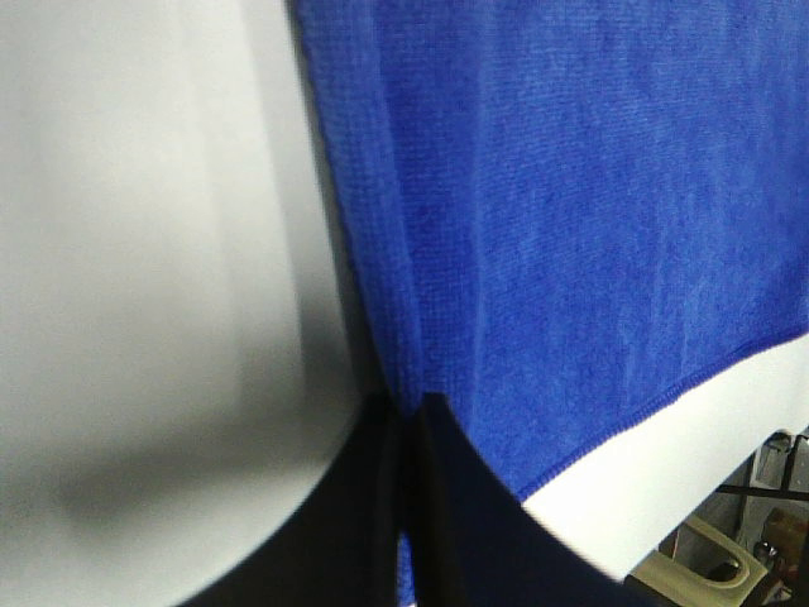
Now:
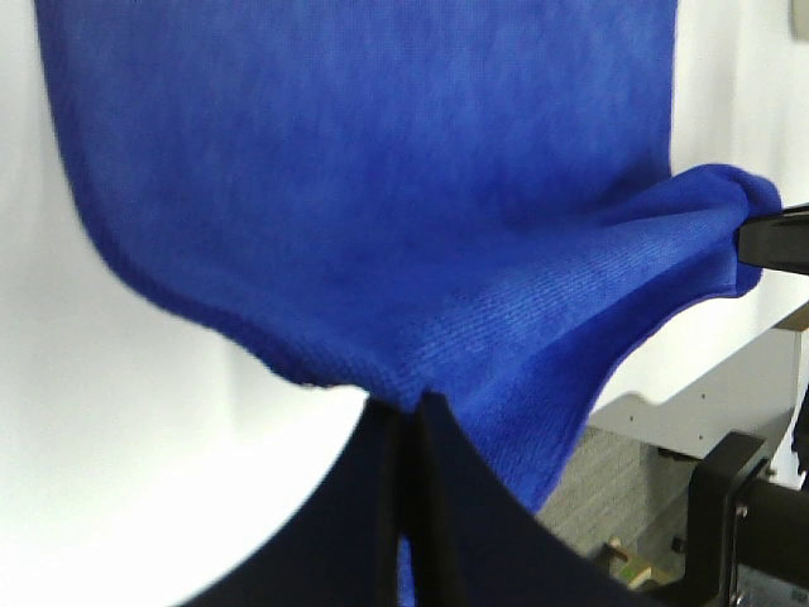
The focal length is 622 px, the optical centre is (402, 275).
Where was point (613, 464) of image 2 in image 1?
hidden
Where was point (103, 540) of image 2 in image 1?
out of view
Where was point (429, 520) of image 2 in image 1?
on the gripper
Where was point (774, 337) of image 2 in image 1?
out of view
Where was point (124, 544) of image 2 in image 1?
out of view
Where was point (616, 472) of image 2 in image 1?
hidden
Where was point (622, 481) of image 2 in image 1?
hidden
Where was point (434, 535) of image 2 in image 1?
on the gripper
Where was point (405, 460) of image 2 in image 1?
on the gripper
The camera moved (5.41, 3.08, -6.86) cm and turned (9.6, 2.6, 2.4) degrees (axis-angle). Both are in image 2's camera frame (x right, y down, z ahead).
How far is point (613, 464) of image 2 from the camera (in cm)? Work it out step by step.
Match in image 1: hidden, so can't triangulate
Depth ~ 208.4 cm
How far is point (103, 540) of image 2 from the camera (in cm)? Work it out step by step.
Match in image 1: out of view, so can't triangulate
Depth ~ 19.1 cm
